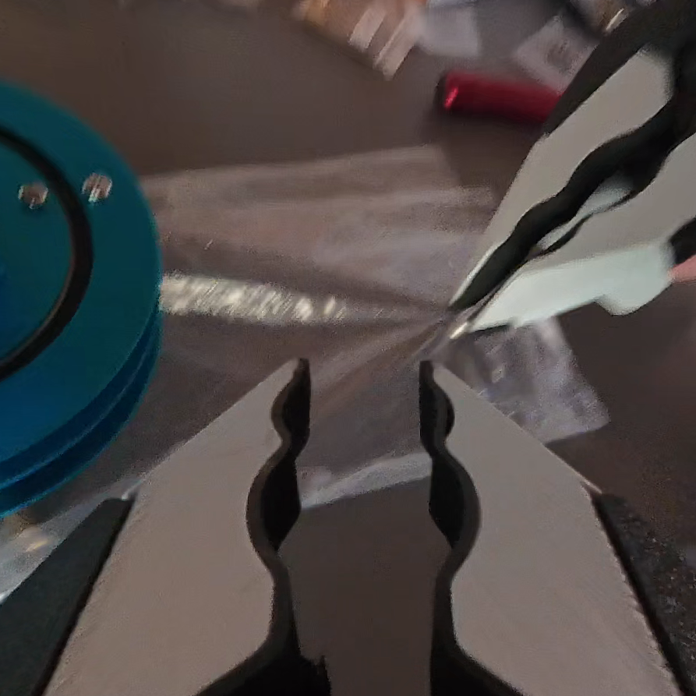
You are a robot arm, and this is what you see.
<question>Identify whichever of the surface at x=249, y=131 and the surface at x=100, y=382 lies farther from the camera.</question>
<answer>the surface at x=249, y=131</answer>
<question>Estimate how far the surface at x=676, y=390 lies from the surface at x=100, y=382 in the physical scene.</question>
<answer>24.6cm</answer>
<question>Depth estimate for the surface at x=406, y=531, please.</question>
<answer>21.4cm</answer>
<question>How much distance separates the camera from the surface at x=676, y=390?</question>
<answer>27.9cm</answer>
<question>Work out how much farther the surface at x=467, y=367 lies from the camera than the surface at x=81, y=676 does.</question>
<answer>19.2cm</answer>
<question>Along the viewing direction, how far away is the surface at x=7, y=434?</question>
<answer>13.1cm</answer>
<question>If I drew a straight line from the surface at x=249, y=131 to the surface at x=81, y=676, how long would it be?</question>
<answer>26.8cm</answer>
